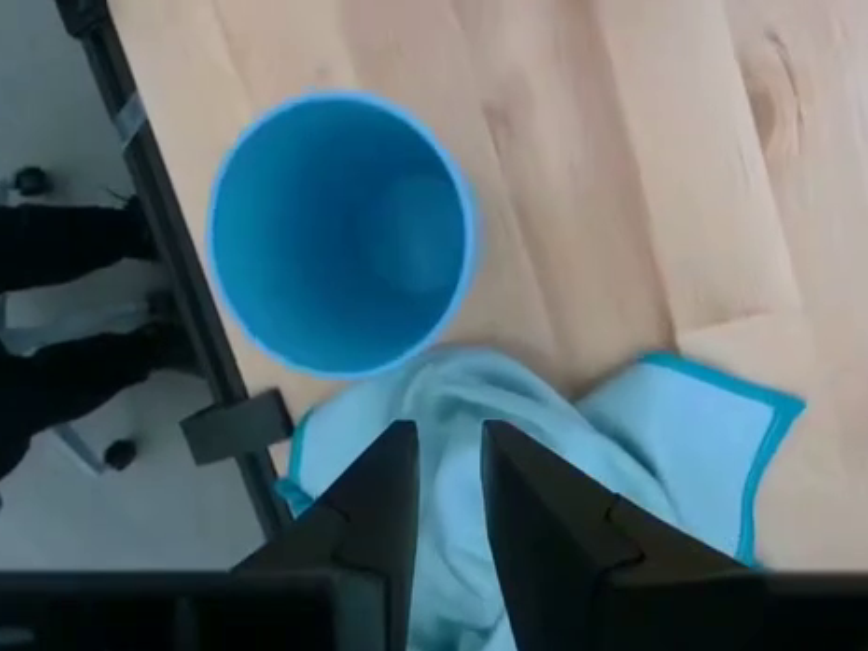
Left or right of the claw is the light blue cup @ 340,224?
left

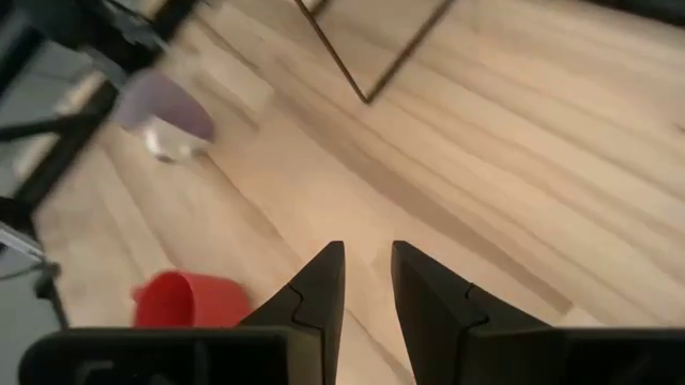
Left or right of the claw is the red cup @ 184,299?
left

